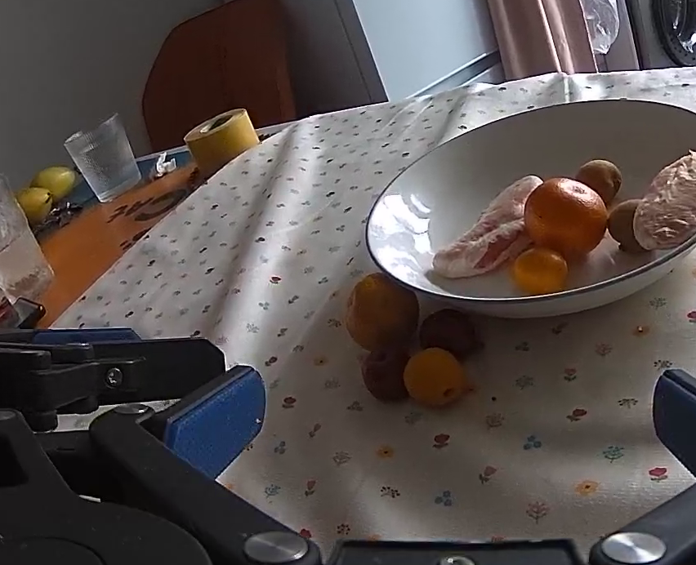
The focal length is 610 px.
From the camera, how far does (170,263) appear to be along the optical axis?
515 mm

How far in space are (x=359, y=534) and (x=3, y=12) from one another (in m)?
1.414

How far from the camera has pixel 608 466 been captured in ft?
0.667

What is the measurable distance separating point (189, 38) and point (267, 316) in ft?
3.828

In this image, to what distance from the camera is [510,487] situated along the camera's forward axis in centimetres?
21.5

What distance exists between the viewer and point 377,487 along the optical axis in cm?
24.1

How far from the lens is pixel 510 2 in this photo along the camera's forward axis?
1200mm

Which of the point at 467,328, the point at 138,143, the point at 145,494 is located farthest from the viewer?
the point at 138,143

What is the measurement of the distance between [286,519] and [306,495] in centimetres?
1.4

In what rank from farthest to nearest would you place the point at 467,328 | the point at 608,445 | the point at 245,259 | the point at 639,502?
1. the point at 245,259
2. the point at 467,328
3. the point at 608,445
4. the point at 639,502

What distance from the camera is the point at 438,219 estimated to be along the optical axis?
0.367 m

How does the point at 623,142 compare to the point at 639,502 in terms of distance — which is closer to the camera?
the point at 639,502

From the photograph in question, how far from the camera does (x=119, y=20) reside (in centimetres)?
131.5

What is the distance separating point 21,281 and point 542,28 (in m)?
1.136

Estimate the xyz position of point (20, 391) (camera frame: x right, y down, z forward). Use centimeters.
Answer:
(-9.3, 3.2, 15.2)

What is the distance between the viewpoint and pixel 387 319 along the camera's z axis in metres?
0.292

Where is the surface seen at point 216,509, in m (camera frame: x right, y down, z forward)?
(-0.016, 0.027, 0.068)

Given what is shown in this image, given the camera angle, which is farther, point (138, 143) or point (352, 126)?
point (138, 143)

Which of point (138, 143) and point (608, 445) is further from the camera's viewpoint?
point (138, 143)

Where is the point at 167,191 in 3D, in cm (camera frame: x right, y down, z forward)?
(-22.3, -10.6, 71.6)

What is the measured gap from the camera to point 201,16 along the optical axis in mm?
1328

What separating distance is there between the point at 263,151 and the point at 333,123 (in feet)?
0.291

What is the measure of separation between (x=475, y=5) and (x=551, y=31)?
18.6 centimetres
